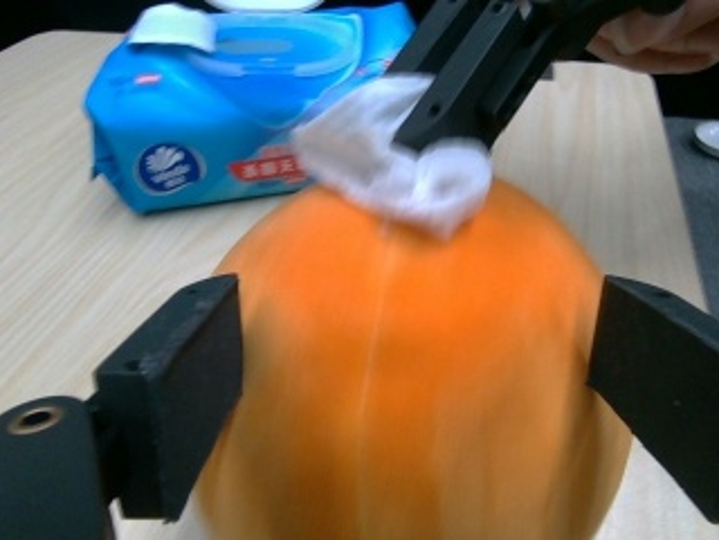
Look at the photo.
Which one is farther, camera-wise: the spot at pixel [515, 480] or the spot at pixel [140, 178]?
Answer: The spot at pixel [140, 178].
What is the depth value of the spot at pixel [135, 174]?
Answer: 10.3 in.
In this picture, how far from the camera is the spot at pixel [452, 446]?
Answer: 3.1 in.
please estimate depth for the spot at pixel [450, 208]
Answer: 3.9 in.
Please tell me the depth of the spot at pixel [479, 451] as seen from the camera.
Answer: 3.1 in.
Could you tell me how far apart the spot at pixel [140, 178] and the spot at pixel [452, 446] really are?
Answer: 9.4 in.
